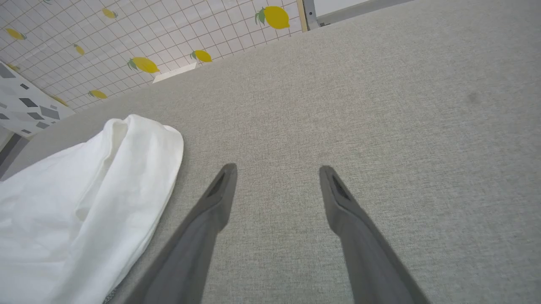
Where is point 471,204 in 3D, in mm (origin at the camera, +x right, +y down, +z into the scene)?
(143, 38, 144)

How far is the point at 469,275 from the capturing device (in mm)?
126

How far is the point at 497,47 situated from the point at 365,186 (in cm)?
22.1

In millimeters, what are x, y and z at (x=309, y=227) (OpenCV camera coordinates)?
(31, 61, 166)

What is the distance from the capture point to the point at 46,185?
0.663ft

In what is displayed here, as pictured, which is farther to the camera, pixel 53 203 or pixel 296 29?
pixel 296 29

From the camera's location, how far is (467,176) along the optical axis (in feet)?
0.506

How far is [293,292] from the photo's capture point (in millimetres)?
148

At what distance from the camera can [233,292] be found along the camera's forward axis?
6.24 inches

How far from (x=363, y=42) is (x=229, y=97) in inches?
7.66

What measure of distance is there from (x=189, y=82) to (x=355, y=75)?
0.265 meters

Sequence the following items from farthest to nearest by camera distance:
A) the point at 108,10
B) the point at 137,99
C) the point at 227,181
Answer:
the point at 108,10 > the point at 137,99 > the point at 227,181

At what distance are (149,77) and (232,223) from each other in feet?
3.254

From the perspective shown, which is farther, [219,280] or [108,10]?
[108,10]

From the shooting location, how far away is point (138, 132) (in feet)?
0.695

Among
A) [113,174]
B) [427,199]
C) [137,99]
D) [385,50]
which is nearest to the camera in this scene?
[427,199]

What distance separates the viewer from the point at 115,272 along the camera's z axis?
0.576ft

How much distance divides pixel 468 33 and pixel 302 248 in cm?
30.5

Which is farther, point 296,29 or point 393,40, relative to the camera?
point 296,29

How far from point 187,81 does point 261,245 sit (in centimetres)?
30.9

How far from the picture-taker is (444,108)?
0.616 ft

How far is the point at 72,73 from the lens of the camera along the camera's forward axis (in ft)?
2.919

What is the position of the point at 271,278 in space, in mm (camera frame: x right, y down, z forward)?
(0, 96, 156)
